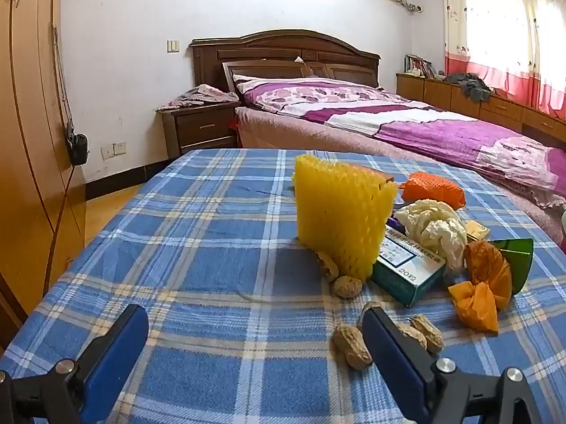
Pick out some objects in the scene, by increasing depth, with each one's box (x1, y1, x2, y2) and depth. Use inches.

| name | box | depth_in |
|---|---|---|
| peanut | [411, 315, 444, 354] | 5.2 |
| orange plastic bag | [448, 281, 499, 334] | 5.4 |
| peanut | [397, 323, 427, 350] | 5.4 |
| peanut | [332, 324, 372, 370] | 5.4 |
| green white box | [371, 227, 446, 307] | 6.8 |
| yellow foam net | [294, 154, 397, 280] | 6.8 |
| peanut | [333, 275, 363, 299] | 7.0 |
| crumpled white paper | [394, 200, 467, 272] | 7.2 |
| peanut | [316, 252, 339, 283] | 7.5 |
| orange mesh bag | [400, 172, 466, 210] | 9.5 |
| brown wooden nightstand | [159, 102, 240, 158] | 62.4 |

